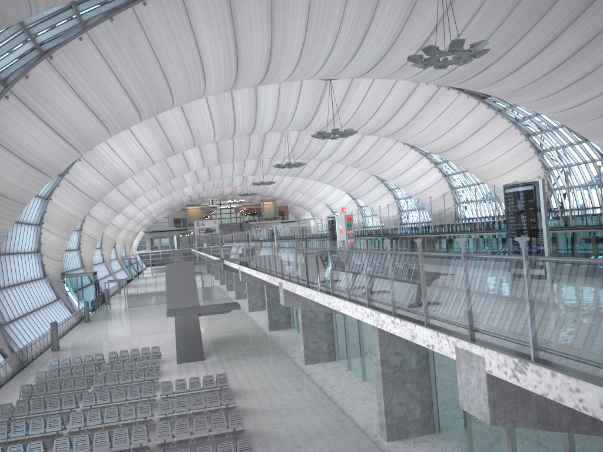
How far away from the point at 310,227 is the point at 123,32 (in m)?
17.3

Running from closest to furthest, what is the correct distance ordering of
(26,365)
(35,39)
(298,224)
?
(35,39) < (26,365) < (298,224)

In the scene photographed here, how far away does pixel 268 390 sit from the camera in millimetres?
21123

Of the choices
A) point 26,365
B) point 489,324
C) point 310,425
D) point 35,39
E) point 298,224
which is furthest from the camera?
point 298,224

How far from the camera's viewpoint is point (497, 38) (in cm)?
3205

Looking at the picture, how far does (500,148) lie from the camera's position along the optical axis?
5309 centimetres

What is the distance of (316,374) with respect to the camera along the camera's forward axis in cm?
2327

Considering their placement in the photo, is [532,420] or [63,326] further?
[63,326]

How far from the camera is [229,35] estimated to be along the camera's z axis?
27477mm

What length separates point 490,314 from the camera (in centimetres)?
492

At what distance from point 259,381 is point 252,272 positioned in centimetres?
532

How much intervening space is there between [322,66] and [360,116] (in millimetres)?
17936

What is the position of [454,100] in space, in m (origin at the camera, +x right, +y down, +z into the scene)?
(14.27, -11.74, 48.77)

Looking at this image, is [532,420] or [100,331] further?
[100,331]

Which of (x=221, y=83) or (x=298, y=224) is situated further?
(x=298, y=224)

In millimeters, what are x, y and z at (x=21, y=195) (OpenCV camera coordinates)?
(-15397, -1668, 28715)

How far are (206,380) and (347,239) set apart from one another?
7892 mm

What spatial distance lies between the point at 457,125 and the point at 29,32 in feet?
132

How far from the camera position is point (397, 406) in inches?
609

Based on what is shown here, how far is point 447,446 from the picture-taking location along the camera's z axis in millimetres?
14702

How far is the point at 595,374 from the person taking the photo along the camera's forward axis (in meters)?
3.71

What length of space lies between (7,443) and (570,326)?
58.4 feet

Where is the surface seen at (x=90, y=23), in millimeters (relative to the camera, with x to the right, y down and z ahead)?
(-9443, -9099, 23423)
